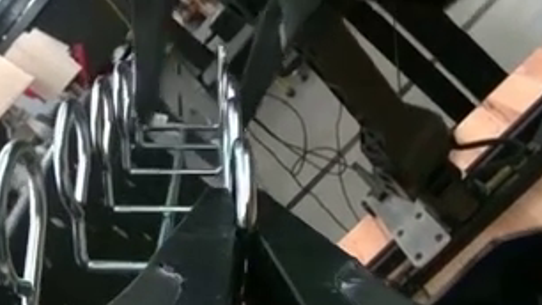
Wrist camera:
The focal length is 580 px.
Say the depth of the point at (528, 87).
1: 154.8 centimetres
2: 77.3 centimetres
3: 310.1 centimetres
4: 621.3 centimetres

2: 77.3 centimetres

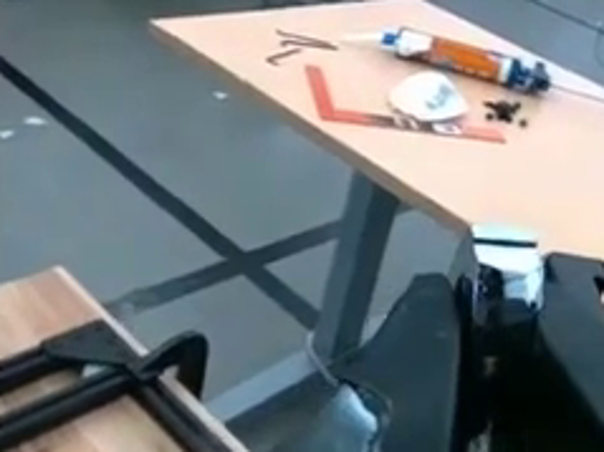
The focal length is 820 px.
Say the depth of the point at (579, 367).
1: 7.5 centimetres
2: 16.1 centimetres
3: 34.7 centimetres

1: 7.5 centimetres

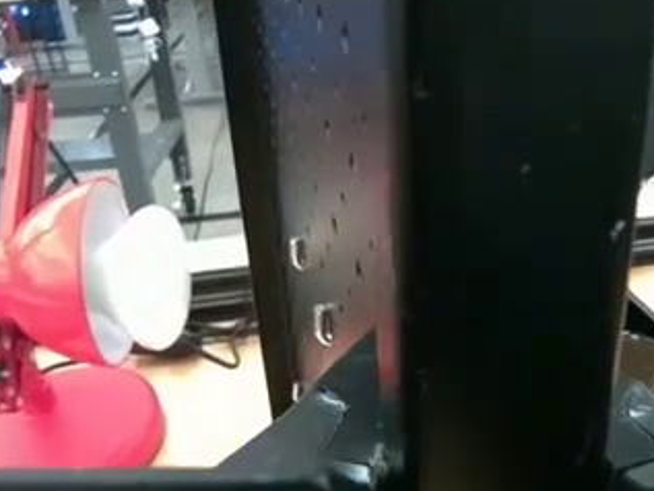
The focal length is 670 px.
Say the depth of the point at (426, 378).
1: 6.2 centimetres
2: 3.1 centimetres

1: 6.2 centimetres

